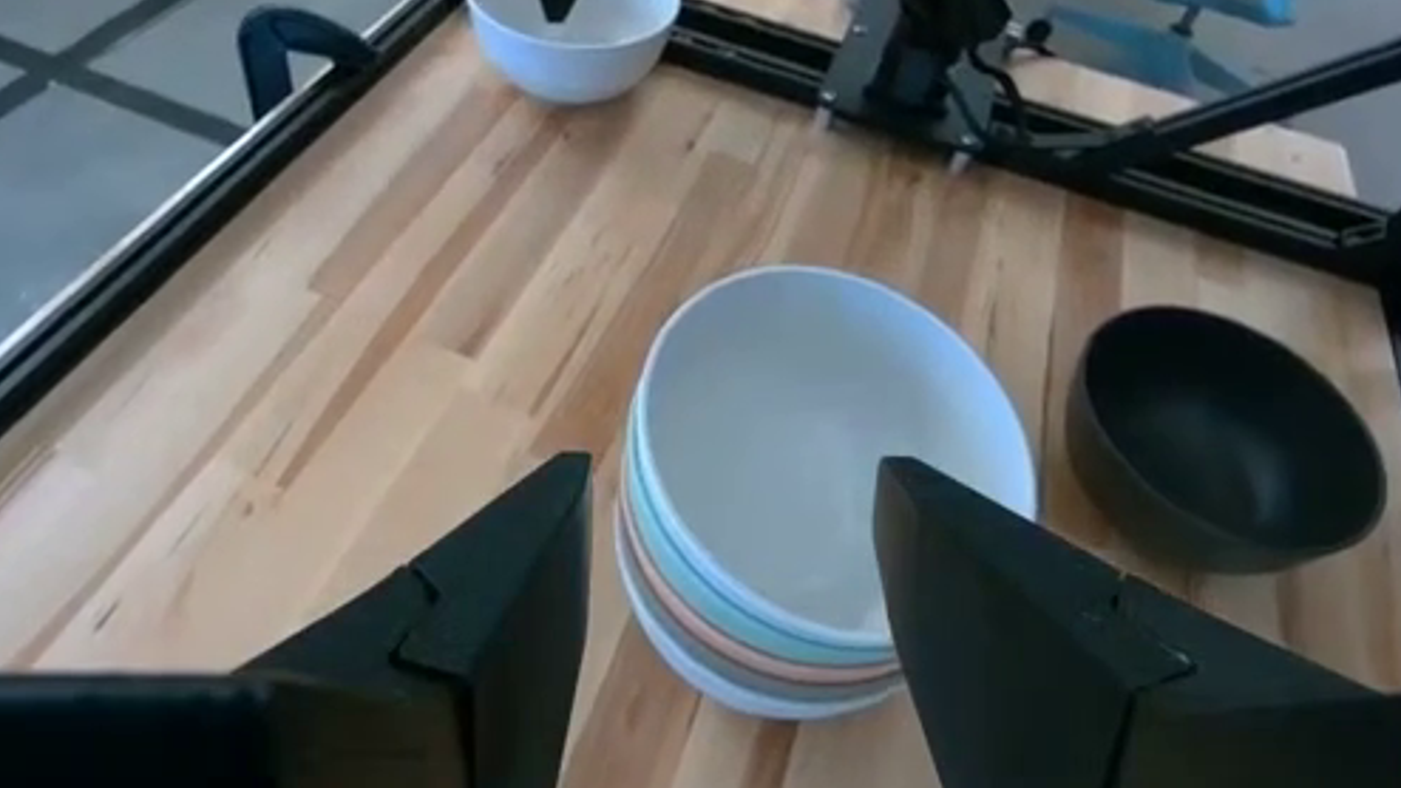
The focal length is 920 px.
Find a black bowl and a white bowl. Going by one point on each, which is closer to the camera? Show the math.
Black bowl: at (1223, 457), depth ≈ 51.2 cm
White bowl: at (577, 63), depth ≈ 61.7 cm
Compare the depths: 51.2 < 61.7
Answer: black bowl
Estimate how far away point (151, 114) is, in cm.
195.0
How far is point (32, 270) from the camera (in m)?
1.632
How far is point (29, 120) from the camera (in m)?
1.892
